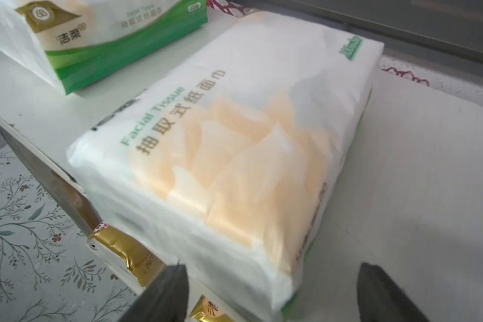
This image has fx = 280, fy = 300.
Which direction, left or right, in the image should the white tissue pack at [76, 13] be carried to place it onto the green tag at [349, 50]?
A) left
B) right

B)

Suppose a pointer is wrongly resting on the green tag at [349, 50] instead of the white tissue pack at [76, 13]. To fix it, should it slide left or right in the picture?
A) right
B) left

B)

